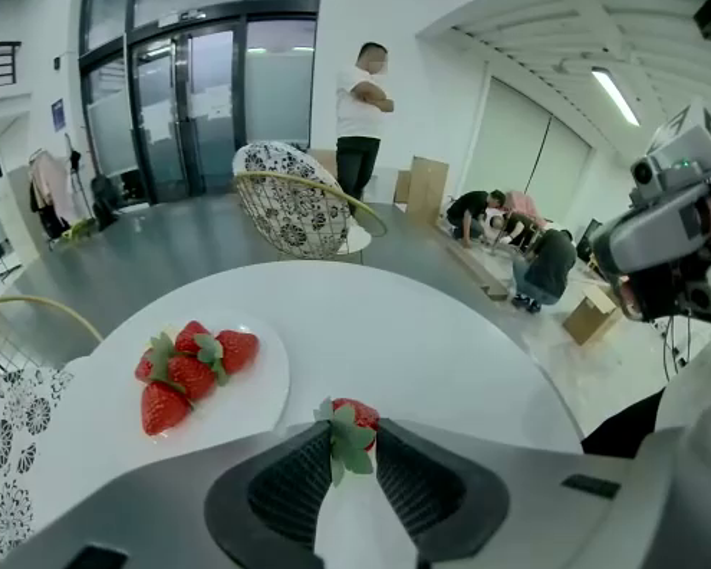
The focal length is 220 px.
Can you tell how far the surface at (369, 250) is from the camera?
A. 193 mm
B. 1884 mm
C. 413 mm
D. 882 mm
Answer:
B.
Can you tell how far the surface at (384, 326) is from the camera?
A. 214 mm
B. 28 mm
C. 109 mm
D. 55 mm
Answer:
A.
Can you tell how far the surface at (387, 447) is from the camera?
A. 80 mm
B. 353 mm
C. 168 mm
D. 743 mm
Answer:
A.
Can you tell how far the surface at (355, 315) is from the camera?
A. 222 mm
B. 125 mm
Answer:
A.
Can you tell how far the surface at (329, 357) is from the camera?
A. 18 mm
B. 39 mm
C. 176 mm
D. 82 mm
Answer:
C.
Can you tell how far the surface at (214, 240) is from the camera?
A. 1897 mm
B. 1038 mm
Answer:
A.
